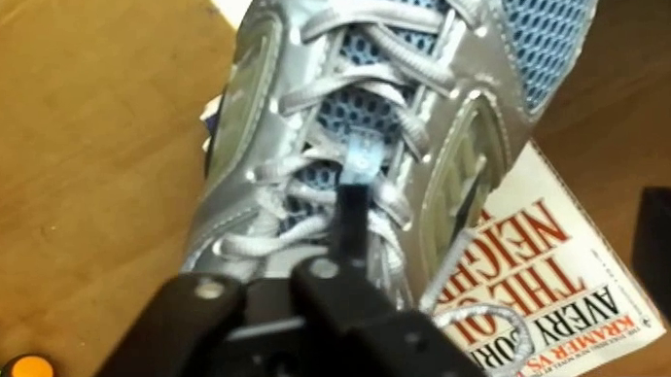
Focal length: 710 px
(1) Can you estimate how far the spot at pixel <178, 284> is from the paperback book at <568, 274>? Use m. Reply in plain English.
Solution: 0.21 m or so.
(2) Can you estimate how far the spot at pixel <497, 269> is from the spot at pixel <192, 282>? Use m. Reply in plain English.
Solution: 0.20 m or so.
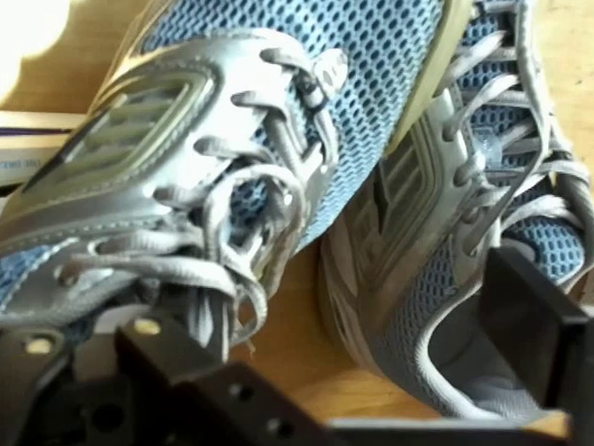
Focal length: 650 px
(3) Can you estimate how far the raised shoe at <115, 206> is from the spot at pixel <44, 340>? Use m. Reply in plain English.
Solution: 0.05 m or so.
(4) Can you estimate how far the spot at pixel <95, 395> is from the spot at pixel <328, 357>? Use m. Reply in plain English.
Solution: 0.28 m or so.
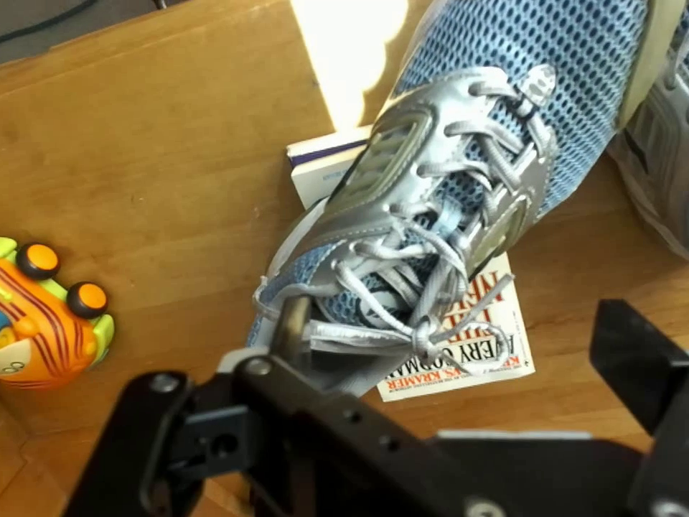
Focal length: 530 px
(5) Can you estimate how far the orange toy car at <24, 316> is from the spot at pixel <133, 319>? Use m. Reply in plain English.
Solution: 0.08 m or so.
(6) Can you estimate how far the spot at pixel <227, 162> is from the spot at pixel <369, 116>? Use m. Reply in plain English.
Solution: 0.10 m or so.
